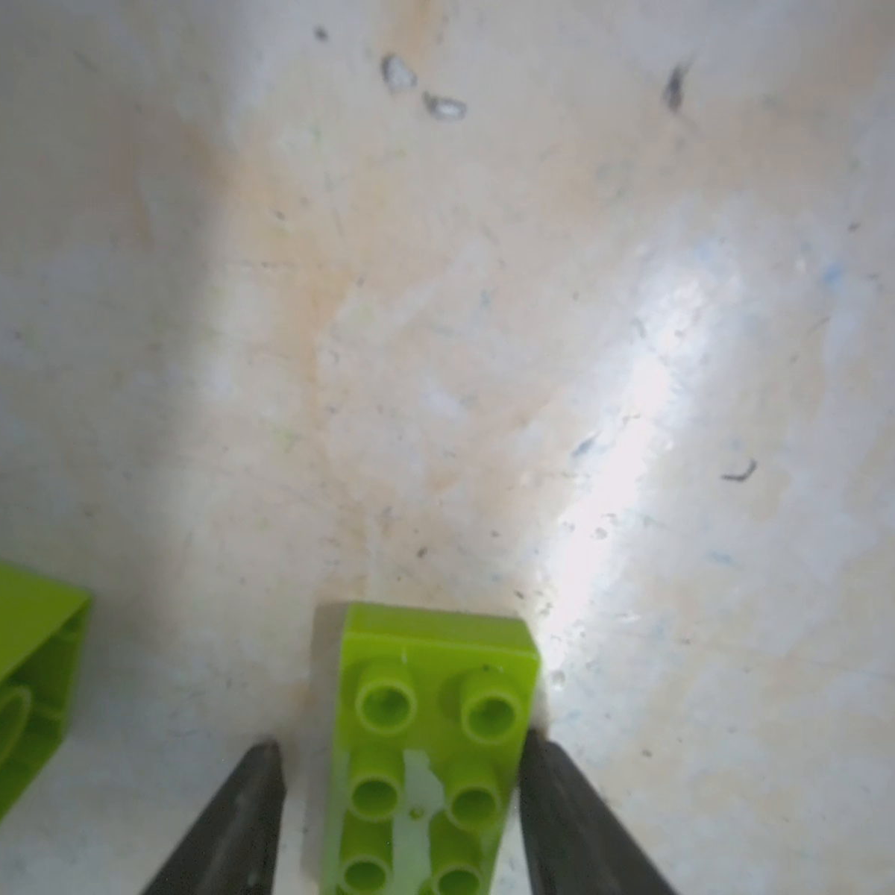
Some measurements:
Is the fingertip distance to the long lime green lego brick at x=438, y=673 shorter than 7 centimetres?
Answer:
Yes
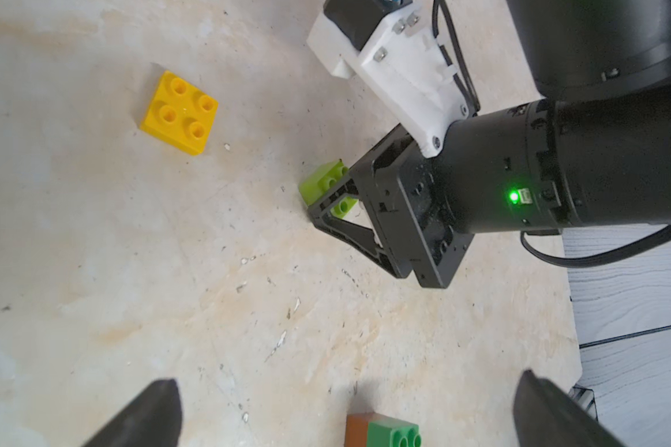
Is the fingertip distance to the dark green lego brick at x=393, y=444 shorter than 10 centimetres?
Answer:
No
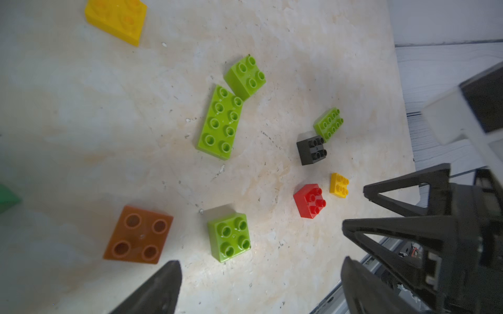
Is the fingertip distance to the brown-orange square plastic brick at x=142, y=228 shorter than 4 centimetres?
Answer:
No
